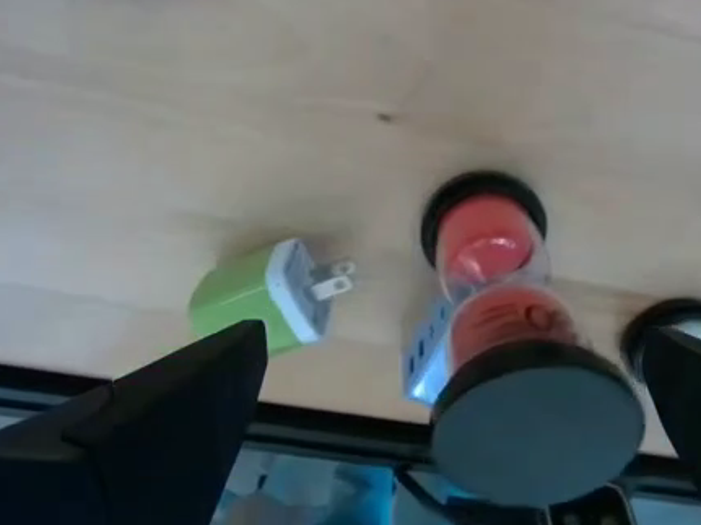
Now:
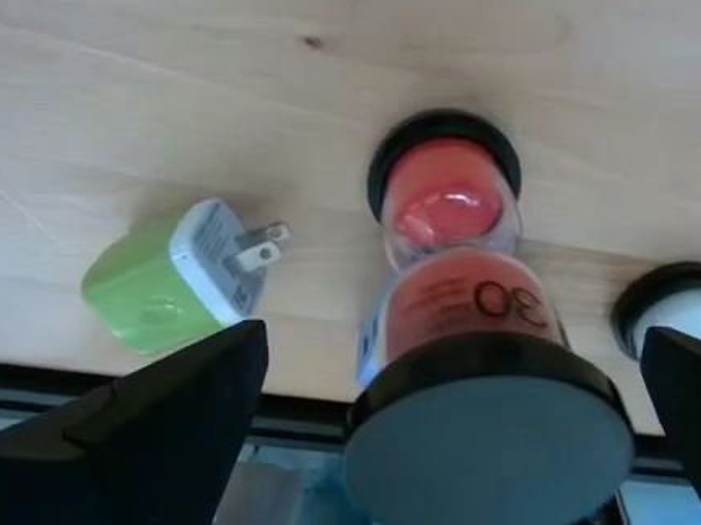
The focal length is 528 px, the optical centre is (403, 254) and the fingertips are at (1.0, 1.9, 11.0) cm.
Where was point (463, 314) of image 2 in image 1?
[517, 327]
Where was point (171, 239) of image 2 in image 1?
[266, 271]
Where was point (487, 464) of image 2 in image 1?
[533, 441]
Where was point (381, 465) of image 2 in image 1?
[454, 441]
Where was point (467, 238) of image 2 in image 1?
[506, 274]
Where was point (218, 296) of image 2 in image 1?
[302, 320]
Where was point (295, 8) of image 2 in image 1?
[375, 92]
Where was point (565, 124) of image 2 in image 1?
[583, 183]
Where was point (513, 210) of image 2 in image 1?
[542, 253]
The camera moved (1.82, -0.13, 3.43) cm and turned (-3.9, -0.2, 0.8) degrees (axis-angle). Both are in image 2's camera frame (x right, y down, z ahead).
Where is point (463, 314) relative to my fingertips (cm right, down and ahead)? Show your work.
Same point in image 1: (517, 327)
Lens distortion: small
Without the rotation = (517, 327) rotated by (3.9, 0.2, -0.8) degrees = (519, 289)
Parallax in x = 519 − 463 = 56 px
Pixels from centre = 519 − 403 = 116 px
Depth = (focal length × move right − pixels from centre × move ahead) ÷ parallax = (528 × 1.82 − 116 × 3.43) ÷ 56 = (960.96 − 397.88) ÷ 56 = 563.08 ÷ 56 = 10.1 cm
Right of the camera = (x − centre x) × depth ÷ focal length = (463 − 403) × 10.1 ÷ 528 = 1.1 cm
Down from the camera = (y − centre y) × depth ÷ focal length = (314 − 254) × 10.1 ÷ 528 = 1.1 cm
Offset = (right, down, depth) − fingertips = (1.1, 1.1, 10.1) − (1.0, 1.9, 11.0) = (0.1, -0.8, -0.9) cm
Would the fingertips close on that exact spot? yes
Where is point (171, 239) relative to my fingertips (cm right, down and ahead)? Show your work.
Same point in image 1: (266, 271)
Lens distortion: small
Without the rotation = (266, 271) rotated by (3.9, 0.2, -0.8) degrees = (268, 237)
Parallax in x = 268 − 171 = 97 px
Pixels from centre = 268 − 403 = -135 px
Depth = (focal length × move right − pixels from centre × move ahead) ÷ parallax = (528 × 1.82 − (-135) × 3.43) ÷ 97 = (960.96 − (-463.05)) ÷ 97 = 1424.01 ÷ 97 = 14.7 cm
Right of the camera = (x − centre x) × depth ÷ focal length = (171 − 403) × 14.7 ÷ 528 = -6.5 cm
Down from the camera = (y − centre y) × depth ÷ focal length = (239 − 254) × 14.7 ÷ 528 = -0.4 cm
Offset = (right, down, depth) − fingertips = (-6.5, -0.4, 14.7) − (1.0, 1.9, 11.0) = (-7.5, -2.3, 3.7) cm
Would the fingertips close on that exact spot? no
